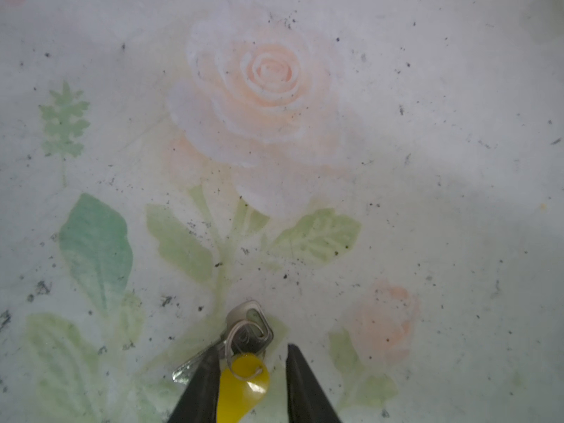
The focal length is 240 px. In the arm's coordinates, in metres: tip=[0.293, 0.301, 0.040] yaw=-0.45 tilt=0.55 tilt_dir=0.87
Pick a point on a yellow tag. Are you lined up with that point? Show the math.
Yellow tag: pixel (243, 388)
Spot straight below the gripper: (240, 331)
Error right in the picture ≈ 0.000 m
Error up in the picture ≈ -0.021 m
Picture right, in the arm's axes = (cos(yaw), sin(yaw)) = (cos(-0.45), sin(-0.45)) = (0.900, -0.435)
Picture up, in the arm's axes = (-sin(yaw), cos(yaw)) = (0.435, 0.900)
Move = error right · picture right + error up · picture up = 0.000 · (0.900, -0.435) + (-0.021) · (0.435, 0.900) = (-0.009, -0.019) m
New position = tip + move = (0.293, 0.301) + (-0.009, -0.019) = (0.284, 0.282) m
Length of the move = √((-0.009)² + (-0.019)²) = 0.021 m
Lined up (within 0.02 m)? 0.021 ≥ 0.02, so no
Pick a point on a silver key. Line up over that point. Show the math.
Silver key: pixel (251, 322)
Spot straight below the gripper: (240, 331)
Error right in the picture ≈ 0.006 m
Error up in the picture ≈ 0.004 m
Picture right, in the arm's axes = (cos(yaw), sin(yaw)) = (cos(-0.45), sin(-0.45)) = (0.900, -0.435)
Picture up, in the arm's axes = (-sin(yaw), cos(yaw)) = (0.435, 0.900)
Move = error right · picture right + error up · picture up = 0.006 · (0.900, -0.435) + 0.004 · (0.435, 0.900) = (0.007, 0.001) m
New position = tip + move = (0.293, 0.301) + (0.007, 0.001) = (0.300, 0.302) m
Length of the move = √(0.007² + 0.001²) = 0.007 m
Lined up before the move (within 0.02 m)? 0.007 < 0.02, so yes
